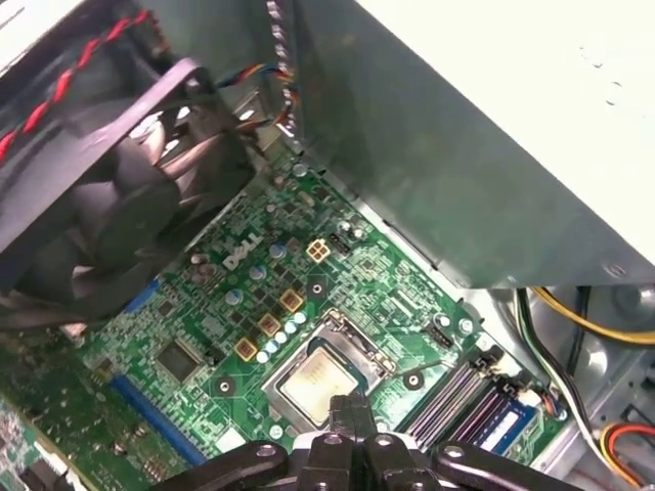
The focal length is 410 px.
Please tell me the depth of the green motherboard located at 246,306 as seen from the camera.

23.3 centimetres

So is the black fan located at 113,194 further from the camera than 7 centimetres, would you say? True or false?

true

What distance is point 587,172 from the camera at?

9.8 centimetres

How far into the scene is point 173,31, counting from the camera?

13.1 centimetres

camera to point 369,441 distance pls

11.1 centimetres

Checking: how far is point 434,47 from my camera right now?

10.1 centimetres

What depth would a depth sensor at the camera report for point 628,180?

9.8 centimetres

